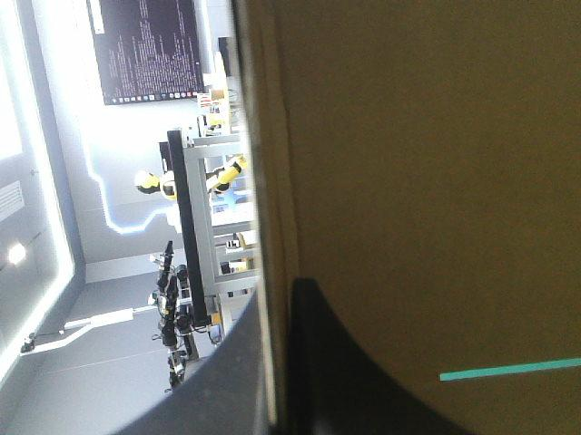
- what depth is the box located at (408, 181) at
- I'd estimate 0.14 m.
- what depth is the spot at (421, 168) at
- I'd estimate 0.14 m.
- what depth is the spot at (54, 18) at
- I'd estimate 4.38 m.
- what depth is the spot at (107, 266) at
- I'd estimate 5.12 m.
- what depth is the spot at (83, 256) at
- I'd estimate 5.09 m.
